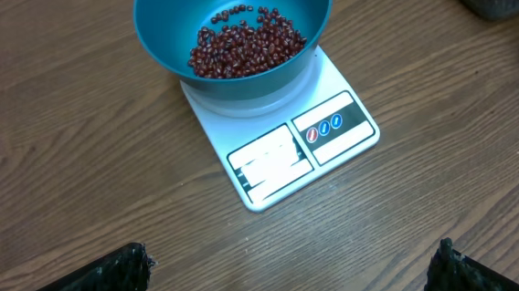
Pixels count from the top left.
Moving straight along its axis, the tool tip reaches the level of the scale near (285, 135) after 0.202 m.
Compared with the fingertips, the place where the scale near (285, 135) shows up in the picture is higher.
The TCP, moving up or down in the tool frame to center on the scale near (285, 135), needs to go 0.039 m down.
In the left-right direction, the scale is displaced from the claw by 0.008 m to the left.
